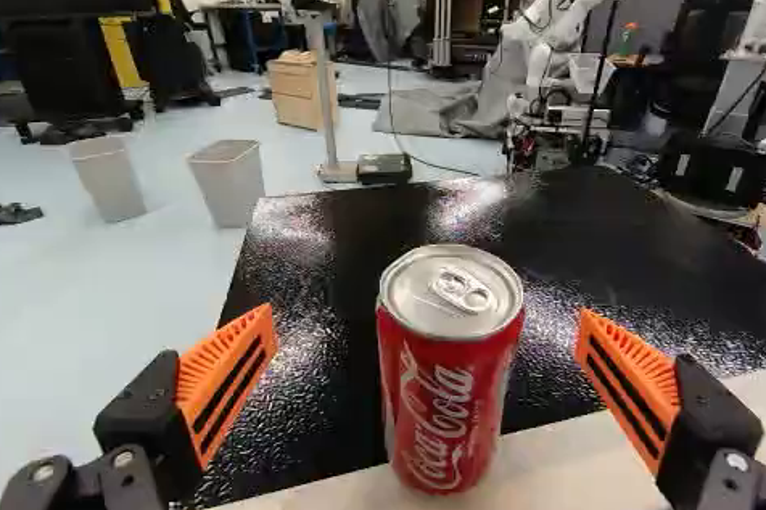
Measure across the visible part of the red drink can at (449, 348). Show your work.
Physical size ≈ 11.2 cm
Opposite edges: (449, 245), (449, 493)
Apparent size = 493 - 245 = 248 px
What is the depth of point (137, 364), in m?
1.227
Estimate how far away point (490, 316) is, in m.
0.135
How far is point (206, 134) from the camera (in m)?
3.366
